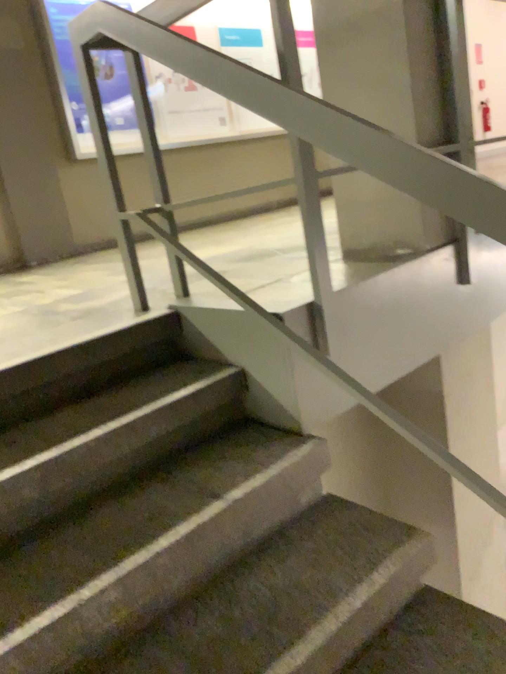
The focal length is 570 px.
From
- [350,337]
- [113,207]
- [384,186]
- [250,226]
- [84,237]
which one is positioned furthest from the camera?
[84,237]

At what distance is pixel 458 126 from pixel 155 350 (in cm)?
123

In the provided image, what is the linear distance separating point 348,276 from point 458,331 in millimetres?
434

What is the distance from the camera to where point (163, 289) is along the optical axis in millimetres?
2486

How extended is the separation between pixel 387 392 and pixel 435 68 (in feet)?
3.63

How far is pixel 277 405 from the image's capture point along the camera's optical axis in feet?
5.25

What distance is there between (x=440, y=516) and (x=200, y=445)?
117 cm

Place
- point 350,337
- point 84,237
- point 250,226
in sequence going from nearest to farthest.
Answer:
point 350,337 < point 250,226 < point 84,237

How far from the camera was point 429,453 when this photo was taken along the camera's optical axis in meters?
1.20

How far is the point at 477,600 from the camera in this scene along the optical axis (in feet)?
7.75

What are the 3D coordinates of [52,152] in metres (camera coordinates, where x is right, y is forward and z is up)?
(-1.60, 4.54, 1.42)

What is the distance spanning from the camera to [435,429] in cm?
211

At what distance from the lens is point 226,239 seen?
3.35 meters

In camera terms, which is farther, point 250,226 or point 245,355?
point 250,226

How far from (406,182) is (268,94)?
0.38 meters

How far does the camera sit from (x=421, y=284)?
1.86 meters

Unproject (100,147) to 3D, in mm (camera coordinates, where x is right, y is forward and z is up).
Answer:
(-480, 1792, 577)

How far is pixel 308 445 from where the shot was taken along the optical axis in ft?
5.00

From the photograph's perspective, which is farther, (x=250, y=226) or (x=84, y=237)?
(x=84, y=237)

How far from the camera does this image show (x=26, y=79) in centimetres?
434

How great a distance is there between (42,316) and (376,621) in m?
1.54

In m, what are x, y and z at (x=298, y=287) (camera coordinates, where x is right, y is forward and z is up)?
(0.15, 1.81, 0.14)

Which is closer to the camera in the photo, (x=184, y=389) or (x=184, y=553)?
(x=184, y=553)
